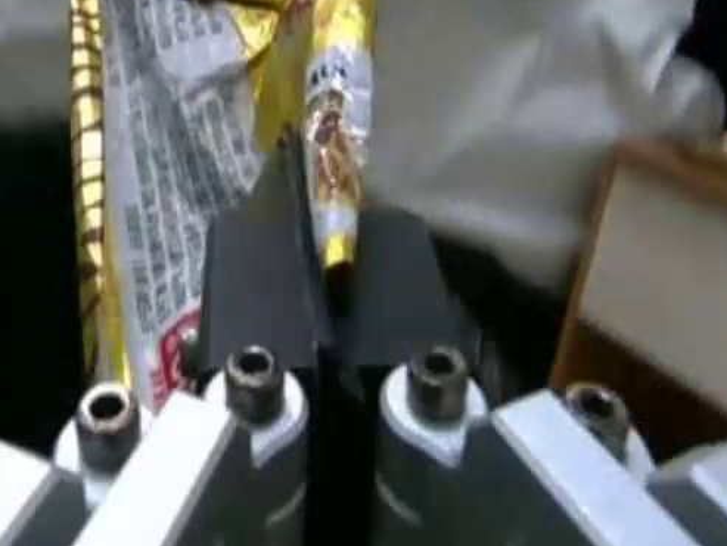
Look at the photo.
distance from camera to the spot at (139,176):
136mm
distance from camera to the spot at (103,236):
131mm
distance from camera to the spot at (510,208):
814mm
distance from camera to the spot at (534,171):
819mm
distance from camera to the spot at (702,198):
755mm
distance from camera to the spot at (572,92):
832mm
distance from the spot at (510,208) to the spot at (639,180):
133mm
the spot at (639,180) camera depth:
809mm
